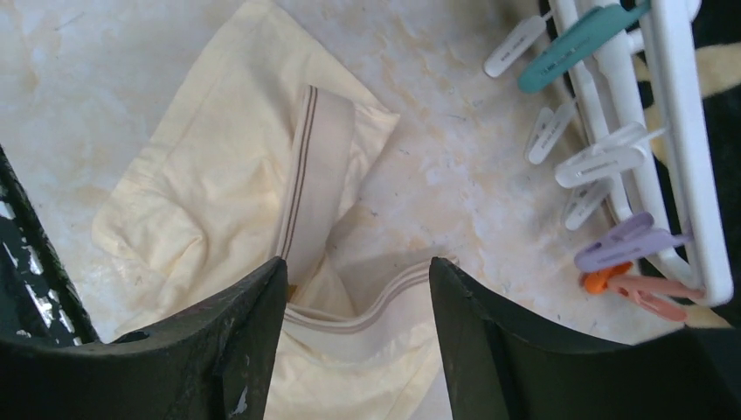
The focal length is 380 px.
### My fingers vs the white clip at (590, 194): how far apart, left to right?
Right 20.7 centimeters

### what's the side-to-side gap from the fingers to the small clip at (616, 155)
Right 14.6 centimeters

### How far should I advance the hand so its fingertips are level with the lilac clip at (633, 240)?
6.3 centimeters

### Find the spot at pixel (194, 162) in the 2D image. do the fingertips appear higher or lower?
Lower

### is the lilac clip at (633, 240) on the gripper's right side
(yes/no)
Yes

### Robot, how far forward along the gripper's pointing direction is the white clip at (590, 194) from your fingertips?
15.5 centimeters

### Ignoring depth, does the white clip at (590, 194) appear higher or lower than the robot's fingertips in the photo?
Higher

